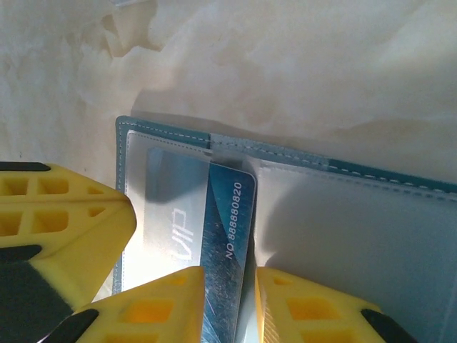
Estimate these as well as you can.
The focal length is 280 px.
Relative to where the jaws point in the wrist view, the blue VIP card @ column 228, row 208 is 0.016 metres up.
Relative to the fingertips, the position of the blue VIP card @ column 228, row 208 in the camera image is higher.
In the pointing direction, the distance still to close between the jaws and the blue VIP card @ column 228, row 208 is 0.019 metres.
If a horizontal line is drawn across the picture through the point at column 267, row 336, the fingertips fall above it.
